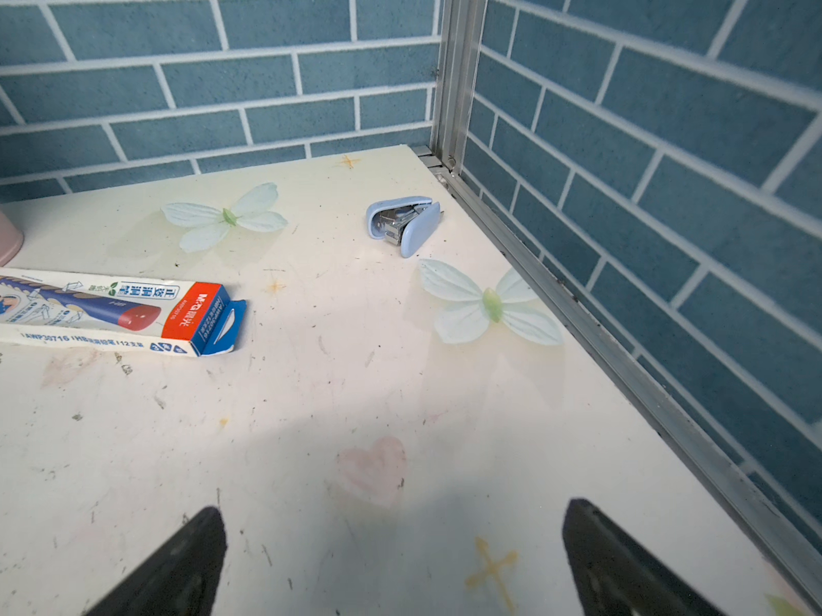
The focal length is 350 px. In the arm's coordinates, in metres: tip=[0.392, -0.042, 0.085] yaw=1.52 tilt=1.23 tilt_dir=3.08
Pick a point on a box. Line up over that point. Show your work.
Box: pixel (26, 306)
Where the gripper would land: (386, 577)
Offset right in the picture ≈ -0.230 m
Offset up in the picture ≈ 0.135 m
Picture right, in the arm's axes = (cos(yaw), sin(yaw)) = (cos(1.52), sin(1.52)) = (0.051, 0.999)
Picture up, in the arm's axes = (-sin(yaw), cos(yaw)) = (-0.999, 0.051)
Move = offset right × picture right + offset up × picture up = -0.230 × (0.051, 0.999) + 0.135 × (-0.999, 0.051) = (-0.147, -0.223) m
Goal = tip + move = (0.392, -0.042) + (-0.147, -0.223) = (0.245, -0.265) m
Distance to move = √((-0.147)² + (-0.223)²) = 0.267 m
Lined up already (within 0.02 m)? 0.267 ≥ 0.02, so no
